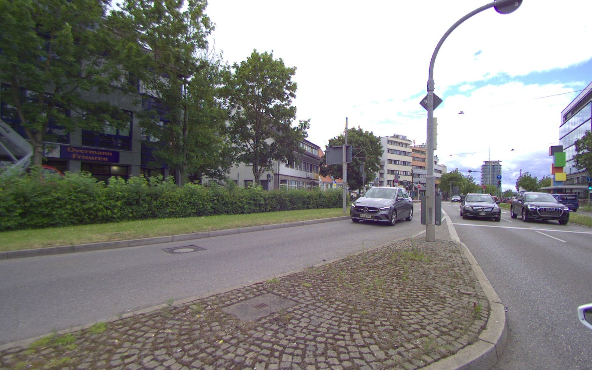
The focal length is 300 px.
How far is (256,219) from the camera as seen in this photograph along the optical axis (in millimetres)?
10293

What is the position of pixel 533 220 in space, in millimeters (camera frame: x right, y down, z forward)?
(12238, 1665, 15765)

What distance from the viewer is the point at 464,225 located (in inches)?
481

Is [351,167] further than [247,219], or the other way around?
[351,167]

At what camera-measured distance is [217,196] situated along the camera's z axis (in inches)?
587

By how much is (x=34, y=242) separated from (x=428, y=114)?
9.42 metres

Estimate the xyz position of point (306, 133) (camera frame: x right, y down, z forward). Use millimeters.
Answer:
(794, -4988, 29603)

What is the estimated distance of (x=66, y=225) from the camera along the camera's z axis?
8.77 metres

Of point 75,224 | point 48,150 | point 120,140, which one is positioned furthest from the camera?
point 120,140

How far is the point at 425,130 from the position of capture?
812 cm

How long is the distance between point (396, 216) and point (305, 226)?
15.2 ft

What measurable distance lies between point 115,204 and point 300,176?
33.3 metres

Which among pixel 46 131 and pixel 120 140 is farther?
pixel 120 140

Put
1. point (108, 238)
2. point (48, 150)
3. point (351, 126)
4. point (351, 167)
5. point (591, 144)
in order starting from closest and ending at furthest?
1. point (108, 238)
2. point (48, 150)
3. point (591, 144)
4. point (351, 167)
5. point (351, 126)

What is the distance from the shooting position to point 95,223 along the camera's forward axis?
9.33 metres

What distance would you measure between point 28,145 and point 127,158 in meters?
6.13

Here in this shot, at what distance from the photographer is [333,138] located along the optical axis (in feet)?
132

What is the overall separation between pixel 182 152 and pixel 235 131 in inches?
398

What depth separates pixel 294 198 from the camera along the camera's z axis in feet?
65.9

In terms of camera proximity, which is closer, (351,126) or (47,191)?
(47,191)

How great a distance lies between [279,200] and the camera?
748 inches

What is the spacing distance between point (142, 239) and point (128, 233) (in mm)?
471

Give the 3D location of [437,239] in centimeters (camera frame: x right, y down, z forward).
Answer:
(358, 130, 779)
